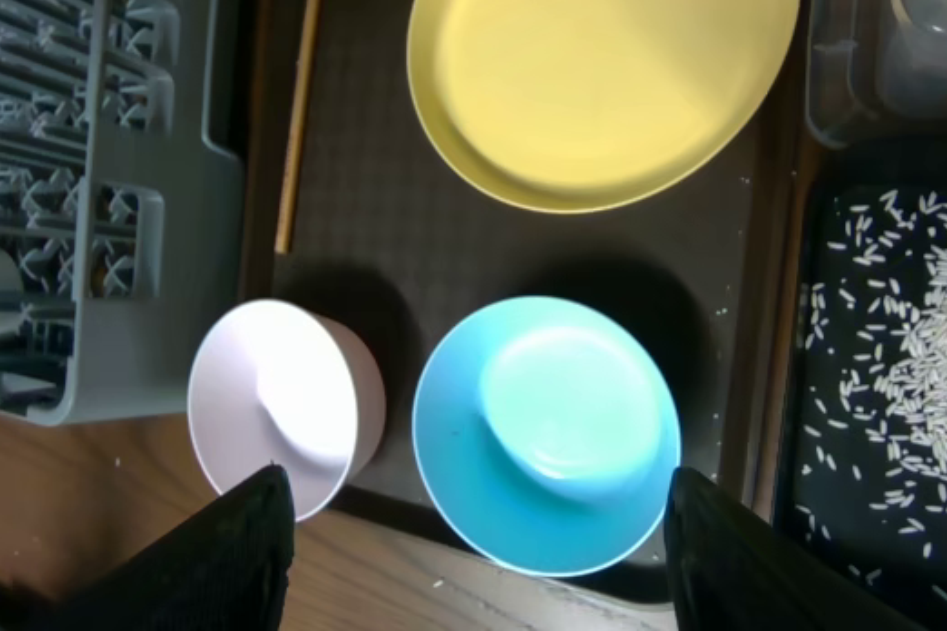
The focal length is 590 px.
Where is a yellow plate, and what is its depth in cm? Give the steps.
Pixel: (592, 78)
Edge pixels: (412, 95), (764, 95)
Span in pixels = 764 - 412 = 352 px
Actual span ≈ 17.1 cm
Depth = focal length * actual span / span in pixels = 590 * 17.1 / 352 = 28.7 cm
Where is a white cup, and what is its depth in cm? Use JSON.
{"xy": [285, 394], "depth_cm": 36.4}
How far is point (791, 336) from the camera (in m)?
0.254
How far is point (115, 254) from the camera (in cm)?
32.2
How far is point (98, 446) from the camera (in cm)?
44.7
